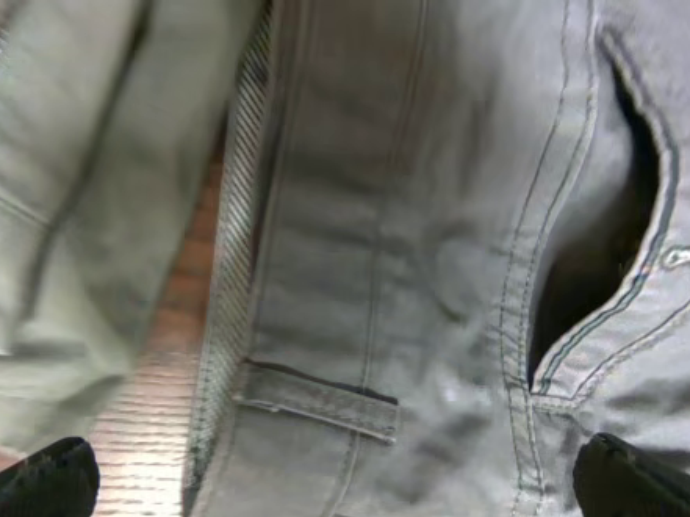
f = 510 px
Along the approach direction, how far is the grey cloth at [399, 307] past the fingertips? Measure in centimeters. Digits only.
8.9

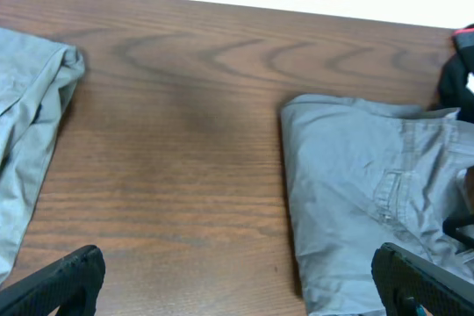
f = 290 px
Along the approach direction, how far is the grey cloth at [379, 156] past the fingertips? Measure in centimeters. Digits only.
24.9

